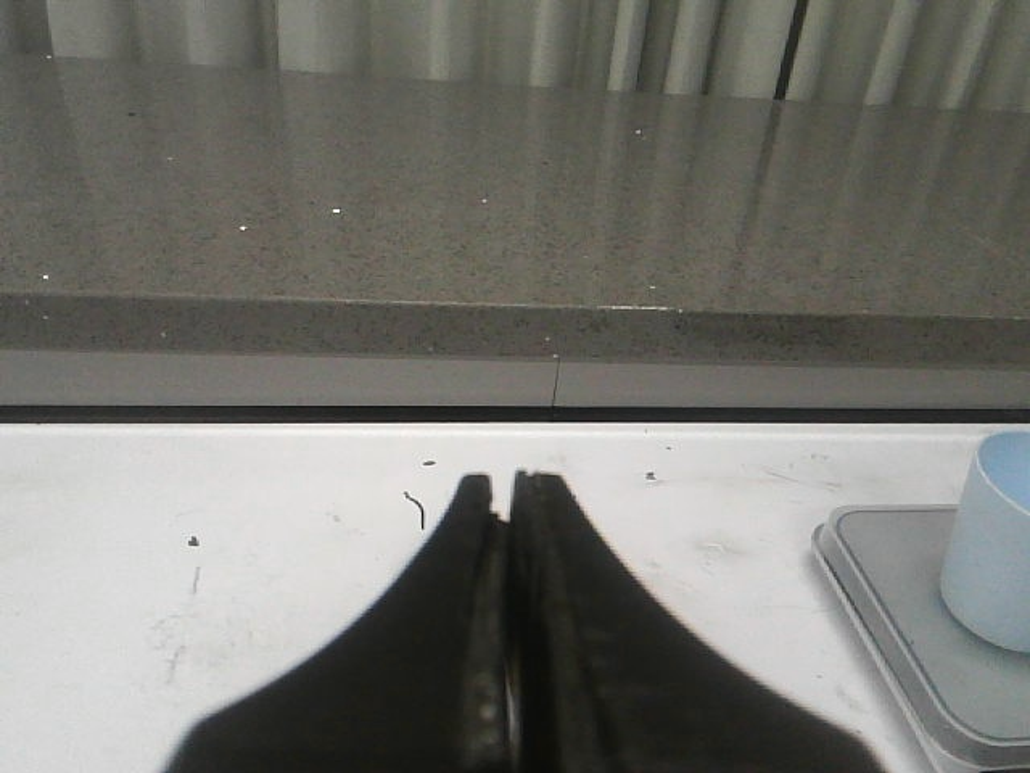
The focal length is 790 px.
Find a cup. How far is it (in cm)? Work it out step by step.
Position in the image: (985, 575)
Edges: (984, 438), (984, 638)
Size in pixels = 638 - 438 = 200 px
Real size ≈ 9.3 cm
Distance = focal length · real size / size in pixels = 790 · 9.3 / 200 = 36.7 cm
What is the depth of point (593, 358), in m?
0.541
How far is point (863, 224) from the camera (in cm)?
69.1
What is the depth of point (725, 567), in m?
0.455
